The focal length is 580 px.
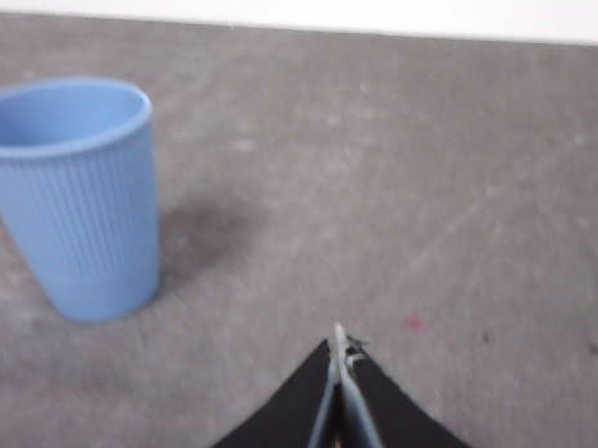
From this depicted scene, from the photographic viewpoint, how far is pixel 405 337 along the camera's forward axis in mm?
291

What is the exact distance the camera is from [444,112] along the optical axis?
0.52 metres

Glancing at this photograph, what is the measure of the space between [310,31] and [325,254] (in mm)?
455

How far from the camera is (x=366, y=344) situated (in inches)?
11.37

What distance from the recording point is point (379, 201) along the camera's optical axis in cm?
39.8

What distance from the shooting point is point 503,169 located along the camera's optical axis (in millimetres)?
427

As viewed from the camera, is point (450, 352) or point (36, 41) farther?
point (36, 41)

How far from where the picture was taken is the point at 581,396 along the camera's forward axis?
25.6cm

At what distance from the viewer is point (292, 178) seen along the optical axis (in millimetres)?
429

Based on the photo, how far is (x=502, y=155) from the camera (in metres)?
0.45

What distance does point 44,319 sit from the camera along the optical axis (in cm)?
31.3

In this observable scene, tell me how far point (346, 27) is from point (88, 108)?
48.7cm

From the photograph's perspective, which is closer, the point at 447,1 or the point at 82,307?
the point at 82,307

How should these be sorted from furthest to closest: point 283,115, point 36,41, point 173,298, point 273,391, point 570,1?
point 36,41 > point 570,1 > point 283,115 > point 173,298 > point 273,391

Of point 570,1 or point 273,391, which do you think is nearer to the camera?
point 273,391

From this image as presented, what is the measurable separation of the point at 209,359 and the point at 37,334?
0.299 feet

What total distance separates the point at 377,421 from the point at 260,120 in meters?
0.44

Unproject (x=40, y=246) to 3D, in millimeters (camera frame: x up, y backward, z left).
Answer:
(-10, -270, 116)

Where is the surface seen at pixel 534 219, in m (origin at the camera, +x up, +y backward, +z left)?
(0.003, -0.372, -0.155)

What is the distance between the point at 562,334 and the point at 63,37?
652 mm

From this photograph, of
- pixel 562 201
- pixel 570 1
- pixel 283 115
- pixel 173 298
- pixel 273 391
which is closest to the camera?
pixel 273 391

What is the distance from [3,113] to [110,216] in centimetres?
8.3

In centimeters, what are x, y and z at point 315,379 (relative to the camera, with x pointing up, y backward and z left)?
(-2.9, -10.6, -0.3)
